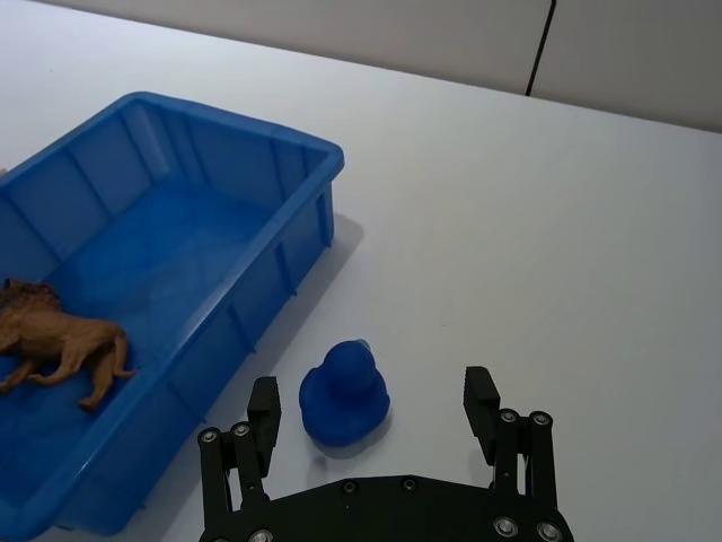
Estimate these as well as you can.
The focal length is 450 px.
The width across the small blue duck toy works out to 0.047 m.
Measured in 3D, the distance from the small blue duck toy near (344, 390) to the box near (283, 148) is 0.168 m.
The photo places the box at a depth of 0.298 m.
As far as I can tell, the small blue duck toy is 0.218 m from the camera.
